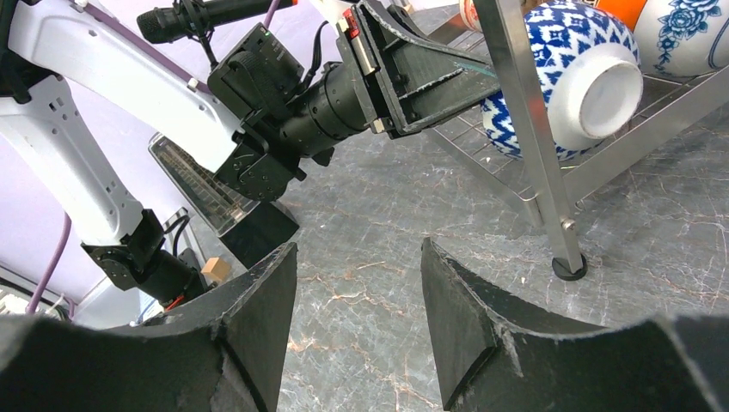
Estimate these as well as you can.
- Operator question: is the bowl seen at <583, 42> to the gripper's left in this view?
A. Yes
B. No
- B
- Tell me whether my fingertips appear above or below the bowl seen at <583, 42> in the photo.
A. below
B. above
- A
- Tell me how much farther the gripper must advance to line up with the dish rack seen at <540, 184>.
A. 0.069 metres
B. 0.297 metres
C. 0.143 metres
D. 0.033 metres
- A
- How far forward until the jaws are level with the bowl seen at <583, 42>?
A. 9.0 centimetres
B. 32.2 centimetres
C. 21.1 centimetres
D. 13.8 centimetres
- D
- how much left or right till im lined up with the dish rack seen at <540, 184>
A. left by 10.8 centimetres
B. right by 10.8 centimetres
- B
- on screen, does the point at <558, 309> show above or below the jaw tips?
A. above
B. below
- B
